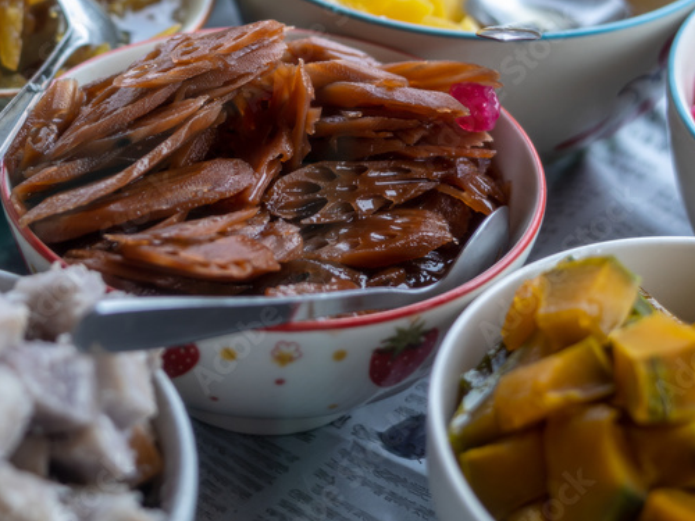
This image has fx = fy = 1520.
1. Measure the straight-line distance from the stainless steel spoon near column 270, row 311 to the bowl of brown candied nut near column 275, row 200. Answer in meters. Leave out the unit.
0.050
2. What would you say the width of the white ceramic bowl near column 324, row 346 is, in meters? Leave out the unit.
0.118
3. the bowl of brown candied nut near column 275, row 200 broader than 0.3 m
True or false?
false
